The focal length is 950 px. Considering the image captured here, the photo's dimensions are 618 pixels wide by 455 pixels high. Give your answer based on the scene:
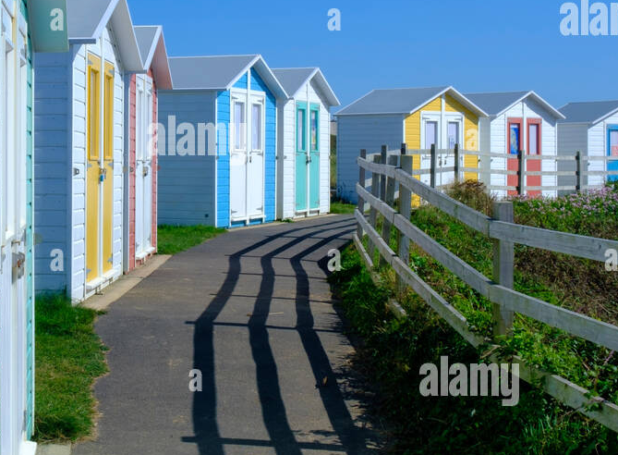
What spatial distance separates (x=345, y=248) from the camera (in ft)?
57.4

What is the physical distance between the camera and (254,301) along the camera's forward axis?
12.1 m

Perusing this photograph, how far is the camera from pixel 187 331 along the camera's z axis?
33.5 feet

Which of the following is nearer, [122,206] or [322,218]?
[122,206]

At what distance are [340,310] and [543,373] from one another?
20.3 ft

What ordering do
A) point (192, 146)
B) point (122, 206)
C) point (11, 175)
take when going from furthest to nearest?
point (192, 146)
point (122, 206)
point (11, 175)

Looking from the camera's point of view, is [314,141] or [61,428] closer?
[61,428]

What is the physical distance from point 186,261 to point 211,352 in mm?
7170

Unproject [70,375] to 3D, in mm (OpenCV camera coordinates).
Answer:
(-2128, 1323, 8369)

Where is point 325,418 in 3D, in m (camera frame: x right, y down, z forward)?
(0.12, 1.45, 7.35)

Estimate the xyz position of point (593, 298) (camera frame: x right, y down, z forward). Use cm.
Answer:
(282, 70, 992)

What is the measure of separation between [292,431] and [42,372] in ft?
8.83

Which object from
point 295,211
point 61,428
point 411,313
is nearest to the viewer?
point 61,428

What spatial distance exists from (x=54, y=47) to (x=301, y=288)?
6788 mm

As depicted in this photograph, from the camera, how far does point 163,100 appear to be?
2349 cm

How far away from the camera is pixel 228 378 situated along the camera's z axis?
27.5ft

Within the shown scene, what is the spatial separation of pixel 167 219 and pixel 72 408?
16777 mm

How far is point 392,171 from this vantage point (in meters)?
11.6

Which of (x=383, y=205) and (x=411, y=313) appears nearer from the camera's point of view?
(x=411, y=313)

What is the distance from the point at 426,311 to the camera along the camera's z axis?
27.9 ft

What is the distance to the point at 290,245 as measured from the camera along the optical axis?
18889 mm

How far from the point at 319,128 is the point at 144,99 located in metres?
14.6

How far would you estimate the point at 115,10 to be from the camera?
43.4 feet
